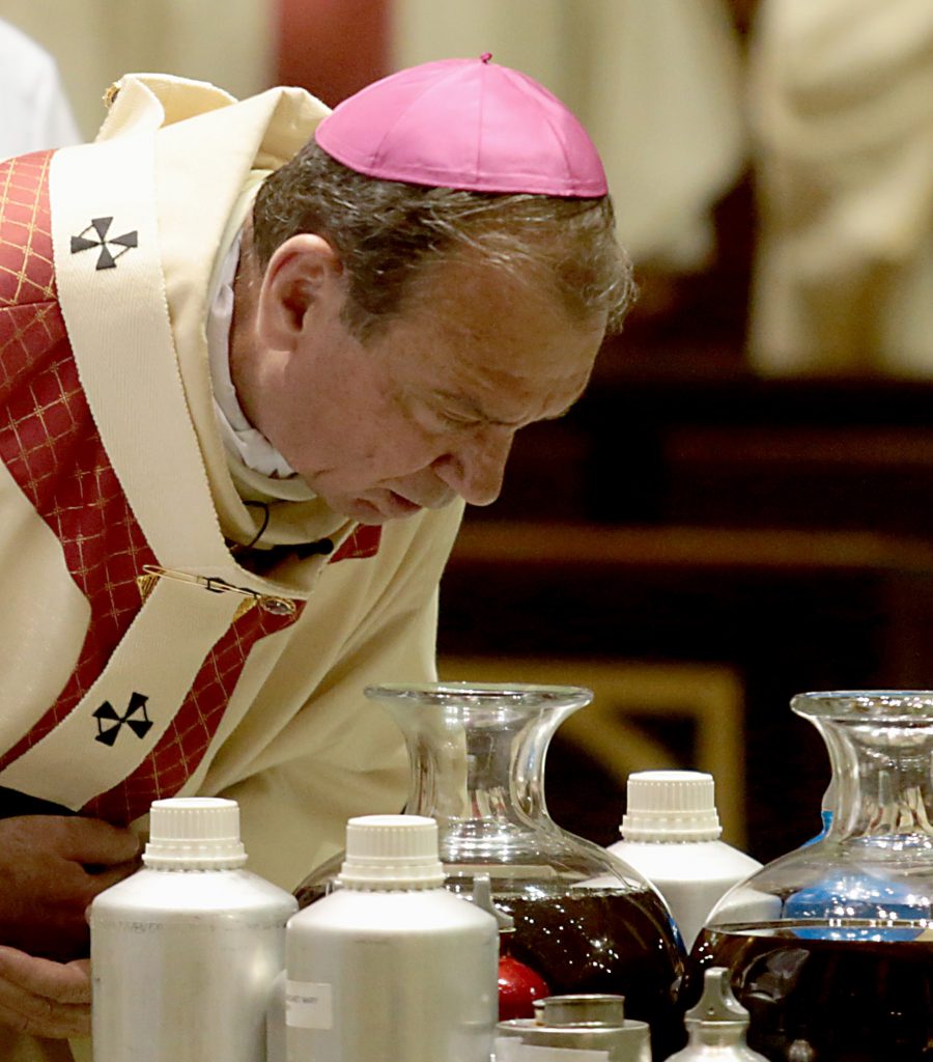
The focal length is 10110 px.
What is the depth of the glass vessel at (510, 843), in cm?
471.1
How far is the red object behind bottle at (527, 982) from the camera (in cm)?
467.2
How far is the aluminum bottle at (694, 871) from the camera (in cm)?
488.2
